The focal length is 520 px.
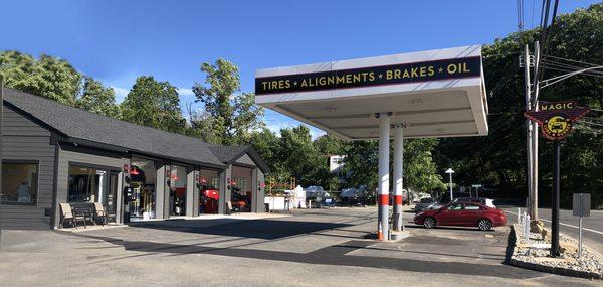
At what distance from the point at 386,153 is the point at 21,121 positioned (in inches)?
536

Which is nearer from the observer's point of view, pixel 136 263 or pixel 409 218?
pixel 136 263

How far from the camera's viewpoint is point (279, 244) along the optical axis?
1638 centimetres

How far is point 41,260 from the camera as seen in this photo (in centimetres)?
1171

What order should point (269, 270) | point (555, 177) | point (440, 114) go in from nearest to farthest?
point (269, 270)
point (555, 177)
point (440, 114)

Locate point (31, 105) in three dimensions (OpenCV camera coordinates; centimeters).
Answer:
(-1052, -149, 2019)

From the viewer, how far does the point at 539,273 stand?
11398mm

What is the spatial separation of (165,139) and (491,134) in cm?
4583

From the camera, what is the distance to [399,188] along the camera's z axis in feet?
71.5

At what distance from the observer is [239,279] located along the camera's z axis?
390 inches

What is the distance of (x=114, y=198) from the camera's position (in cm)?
2231

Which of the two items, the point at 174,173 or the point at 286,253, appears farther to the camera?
the point at 174,173

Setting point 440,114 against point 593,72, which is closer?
point 440,114

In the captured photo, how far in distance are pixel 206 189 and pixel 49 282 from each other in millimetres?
23196

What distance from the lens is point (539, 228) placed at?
69.2 ft

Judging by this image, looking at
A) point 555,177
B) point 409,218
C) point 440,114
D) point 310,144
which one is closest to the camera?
point 555,177

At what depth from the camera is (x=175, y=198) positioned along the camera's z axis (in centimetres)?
2927

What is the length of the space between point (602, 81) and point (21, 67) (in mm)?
55703

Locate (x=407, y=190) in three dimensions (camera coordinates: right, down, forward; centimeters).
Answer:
(1121, 499, 5472)

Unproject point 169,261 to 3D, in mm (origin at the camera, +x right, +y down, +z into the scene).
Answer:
(-3058, 2721, 11977)

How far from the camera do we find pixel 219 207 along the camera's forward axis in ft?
107

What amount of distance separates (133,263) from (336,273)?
4.53 m

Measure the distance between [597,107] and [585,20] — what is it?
9.13 m
